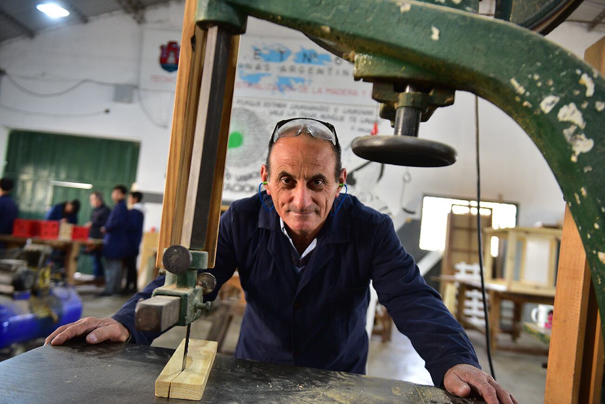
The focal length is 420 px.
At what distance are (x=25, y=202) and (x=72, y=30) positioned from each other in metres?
2.95

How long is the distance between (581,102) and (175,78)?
6.57 metres

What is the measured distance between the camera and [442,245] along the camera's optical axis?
608 cm

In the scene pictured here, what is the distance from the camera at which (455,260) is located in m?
5.89

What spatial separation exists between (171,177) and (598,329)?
93 centimetres

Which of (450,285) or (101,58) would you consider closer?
(450,285)

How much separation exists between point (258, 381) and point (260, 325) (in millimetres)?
597

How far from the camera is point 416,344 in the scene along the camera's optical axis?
1.15 metres

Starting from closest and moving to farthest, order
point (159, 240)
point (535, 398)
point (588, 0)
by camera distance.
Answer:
1. point (159, 240)
2. point (535, 398)
3. point (588, 0)

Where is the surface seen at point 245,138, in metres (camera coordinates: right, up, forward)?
(-0.78, 0.86, 5.70)

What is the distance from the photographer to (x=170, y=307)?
1.92 ft

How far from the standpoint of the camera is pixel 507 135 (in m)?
6.14

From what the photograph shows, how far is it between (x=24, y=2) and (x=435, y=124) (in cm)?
617

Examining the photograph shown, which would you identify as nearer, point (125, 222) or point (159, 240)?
point (159, 240)

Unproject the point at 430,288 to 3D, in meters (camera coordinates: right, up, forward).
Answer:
(0.39, -0.26, 1.27)

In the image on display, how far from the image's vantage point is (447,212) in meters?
6.11

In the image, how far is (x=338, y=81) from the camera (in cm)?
590

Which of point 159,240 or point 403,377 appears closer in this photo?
point 159,240

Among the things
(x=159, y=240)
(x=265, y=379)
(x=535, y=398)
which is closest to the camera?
(x=159, y=240)

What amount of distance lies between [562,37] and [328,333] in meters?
6.46

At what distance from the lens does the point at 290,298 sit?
144 centimetres

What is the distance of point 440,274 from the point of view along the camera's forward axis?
6.18 metres

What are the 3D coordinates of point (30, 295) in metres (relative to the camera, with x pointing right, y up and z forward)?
(-1.64, -0.56, 2.53)
